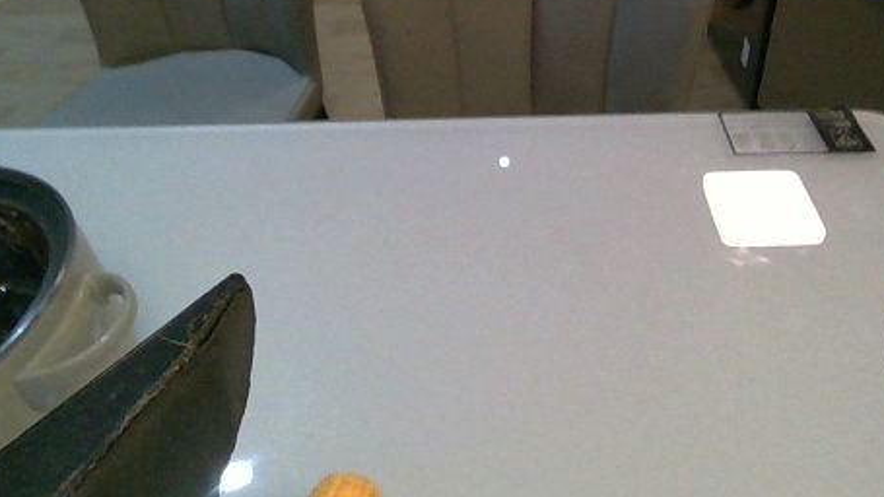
Looking at the gripper, is the pot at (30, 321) off to its left or its right?
A) left B) right
A
fingertips to the pot, forward component along the tool axis only?
A) 205 millimeters B) 325 millimeters
A
vertical offset, wrist-cam image, gripper line to the pot
A) down by 200 millimeters B) up by 200 millimeters
A
